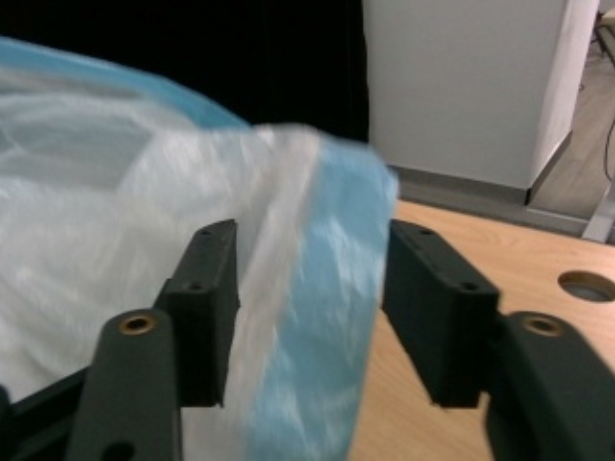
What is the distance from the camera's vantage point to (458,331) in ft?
0.244

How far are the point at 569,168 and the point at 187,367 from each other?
7.598 ft

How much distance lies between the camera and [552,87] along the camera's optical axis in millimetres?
1608

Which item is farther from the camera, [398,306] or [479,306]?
[398,306]

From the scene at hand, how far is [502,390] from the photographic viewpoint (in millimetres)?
69

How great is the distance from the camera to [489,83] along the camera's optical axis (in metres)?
1.641

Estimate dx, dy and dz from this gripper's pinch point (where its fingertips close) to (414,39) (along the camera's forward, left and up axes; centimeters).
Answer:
(159.0, -42.4, 77.3)

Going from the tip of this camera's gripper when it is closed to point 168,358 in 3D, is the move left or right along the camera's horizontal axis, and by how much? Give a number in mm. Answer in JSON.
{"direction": "left", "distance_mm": 20}

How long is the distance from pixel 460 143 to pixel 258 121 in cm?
85.3

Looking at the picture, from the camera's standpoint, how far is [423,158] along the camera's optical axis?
1.920 metres

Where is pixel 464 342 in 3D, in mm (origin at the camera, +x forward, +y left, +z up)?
(75, -27, -20)

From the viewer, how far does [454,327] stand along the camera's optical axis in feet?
0.243

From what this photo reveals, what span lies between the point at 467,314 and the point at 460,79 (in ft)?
5.957

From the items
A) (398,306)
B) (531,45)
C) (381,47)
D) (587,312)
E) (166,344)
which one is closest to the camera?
(166,344)

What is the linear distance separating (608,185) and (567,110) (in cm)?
40.8

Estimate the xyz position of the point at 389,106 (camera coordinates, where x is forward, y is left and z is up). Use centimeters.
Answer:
(189.1, -36.0, 55.3)

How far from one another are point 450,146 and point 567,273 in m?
1.491

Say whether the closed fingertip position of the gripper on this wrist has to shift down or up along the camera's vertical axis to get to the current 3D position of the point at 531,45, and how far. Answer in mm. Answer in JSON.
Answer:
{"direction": "up", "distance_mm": 656}

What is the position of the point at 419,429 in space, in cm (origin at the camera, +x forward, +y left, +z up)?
(30.4, -8.0, -14.2)

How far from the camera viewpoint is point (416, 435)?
11.82 inches

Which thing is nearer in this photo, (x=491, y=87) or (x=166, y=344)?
(x=166, y=344)

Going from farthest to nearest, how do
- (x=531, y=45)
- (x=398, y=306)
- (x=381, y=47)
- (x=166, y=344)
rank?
(x=381, y=47)
(x=531, y=45)
(x=398, y=306)
(x=166, y=344)

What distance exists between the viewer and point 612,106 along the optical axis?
2.678 m

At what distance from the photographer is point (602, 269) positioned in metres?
0.441

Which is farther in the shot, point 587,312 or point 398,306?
point 587,312

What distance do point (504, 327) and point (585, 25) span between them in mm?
2213

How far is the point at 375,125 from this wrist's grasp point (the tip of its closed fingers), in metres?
1.943
